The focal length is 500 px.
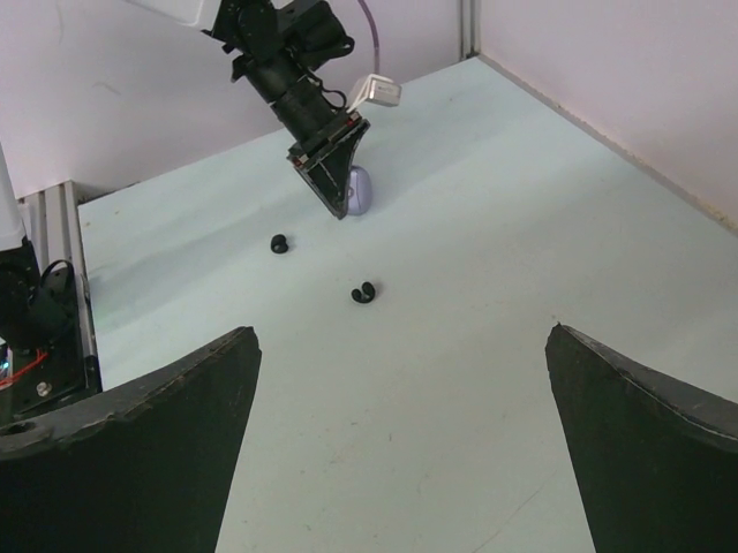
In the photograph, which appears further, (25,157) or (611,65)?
(25,157)

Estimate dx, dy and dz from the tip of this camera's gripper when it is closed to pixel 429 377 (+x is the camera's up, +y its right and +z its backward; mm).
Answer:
(-83, 51, -343)

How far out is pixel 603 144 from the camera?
687mm

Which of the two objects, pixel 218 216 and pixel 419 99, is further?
pixel 419 99

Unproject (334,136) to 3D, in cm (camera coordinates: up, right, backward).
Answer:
(16.2, -3.8, -57.9)

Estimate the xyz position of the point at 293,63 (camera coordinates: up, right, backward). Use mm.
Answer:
(233, -82, -549)

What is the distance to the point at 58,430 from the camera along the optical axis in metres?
0.07

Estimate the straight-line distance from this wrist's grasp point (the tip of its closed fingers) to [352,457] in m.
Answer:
0.34

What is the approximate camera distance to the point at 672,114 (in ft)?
1.94

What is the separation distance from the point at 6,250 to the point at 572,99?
2.450ft

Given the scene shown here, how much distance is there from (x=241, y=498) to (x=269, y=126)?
636 mm

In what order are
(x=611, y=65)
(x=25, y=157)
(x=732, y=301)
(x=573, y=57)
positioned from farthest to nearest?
(x=25, y=157), (x=573, y=57), (x=611, y=65), (x=732, y=301)

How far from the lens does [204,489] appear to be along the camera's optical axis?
111mm

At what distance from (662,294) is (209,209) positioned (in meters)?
0.59

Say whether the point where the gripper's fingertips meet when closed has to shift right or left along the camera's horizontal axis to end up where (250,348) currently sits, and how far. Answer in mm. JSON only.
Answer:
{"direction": "left", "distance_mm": 44}

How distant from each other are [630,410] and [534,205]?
57.1 centimetres

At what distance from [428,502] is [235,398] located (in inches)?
13.35

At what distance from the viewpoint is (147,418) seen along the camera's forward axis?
88 millimetres

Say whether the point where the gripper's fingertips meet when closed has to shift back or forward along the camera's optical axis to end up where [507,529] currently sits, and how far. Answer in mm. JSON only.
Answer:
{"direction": "forward", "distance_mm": 244}

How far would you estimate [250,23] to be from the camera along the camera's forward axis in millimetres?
493

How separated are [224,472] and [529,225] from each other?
0.55 meters

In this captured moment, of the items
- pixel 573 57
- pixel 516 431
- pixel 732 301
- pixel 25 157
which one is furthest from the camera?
pixel 25 157

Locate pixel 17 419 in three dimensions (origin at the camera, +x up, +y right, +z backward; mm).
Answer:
(-146, -355, -525)

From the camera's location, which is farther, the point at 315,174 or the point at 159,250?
the point at 159,250

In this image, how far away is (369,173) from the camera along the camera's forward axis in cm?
71.5

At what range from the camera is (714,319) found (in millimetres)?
483

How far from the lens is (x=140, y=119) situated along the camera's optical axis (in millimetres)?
789
